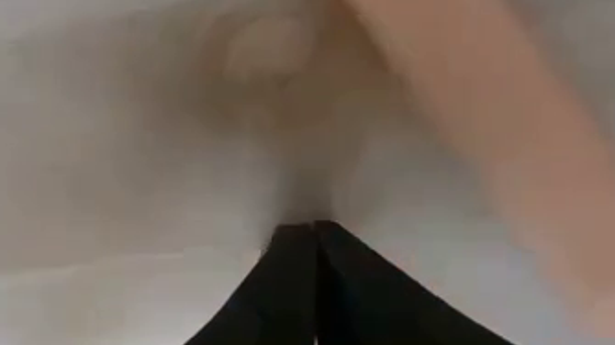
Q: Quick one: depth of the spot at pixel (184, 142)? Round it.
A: 10 centimeters.
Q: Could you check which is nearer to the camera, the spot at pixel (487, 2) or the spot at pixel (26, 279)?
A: The spot at pixel (487, 2).
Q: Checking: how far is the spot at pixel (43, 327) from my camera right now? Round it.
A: 12 centimeters.
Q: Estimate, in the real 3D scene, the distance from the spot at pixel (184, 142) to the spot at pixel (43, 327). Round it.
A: 6 centimeters.
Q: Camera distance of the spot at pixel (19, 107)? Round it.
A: 10 centimeters.
